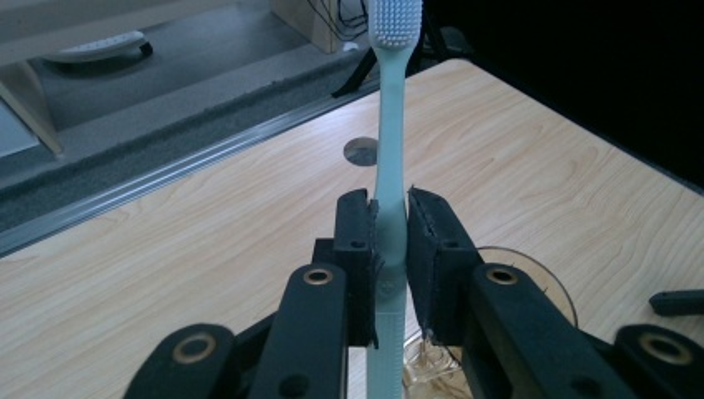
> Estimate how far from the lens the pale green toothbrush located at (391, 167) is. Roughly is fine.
approximately 103 mm
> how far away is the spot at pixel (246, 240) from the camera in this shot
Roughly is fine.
approximately 349 mm
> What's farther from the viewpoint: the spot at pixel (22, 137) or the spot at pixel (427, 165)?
the spot at pixel (22, 137)
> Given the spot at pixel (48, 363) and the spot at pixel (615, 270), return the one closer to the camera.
the spot at pixel (48, 363)
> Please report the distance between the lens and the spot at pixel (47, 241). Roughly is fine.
approximately 349 mm
